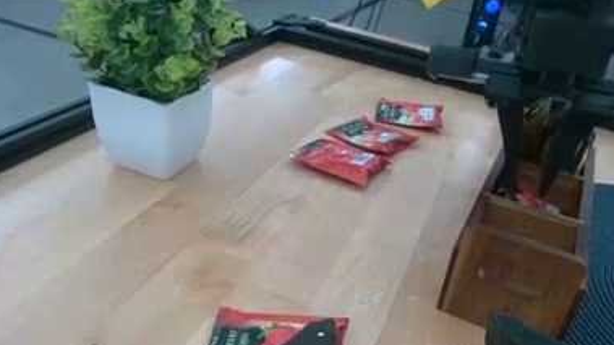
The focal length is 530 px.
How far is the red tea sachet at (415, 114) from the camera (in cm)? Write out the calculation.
Physical span ~ 7.7 cm
Edge pixels: (376, 109), (442, 118)
Span in the image = sqrt((442 - 376)**2 + (118 - 109)**2) = 67 px
Distance = focal length * physical span / span in the image = 530 * 7.7 / 67 = 60.9 cm
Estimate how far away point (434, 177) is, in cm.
49.4
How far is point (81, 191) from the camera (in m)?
0.38
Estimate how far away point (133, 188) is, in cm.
39.9
